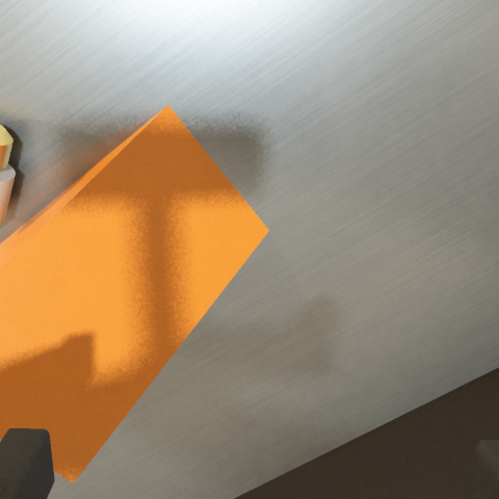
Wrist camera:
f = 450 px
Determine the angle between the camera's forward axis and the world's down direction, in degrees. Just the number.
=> 29
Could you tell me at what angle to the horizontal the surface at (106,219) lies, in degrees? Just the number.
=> 36
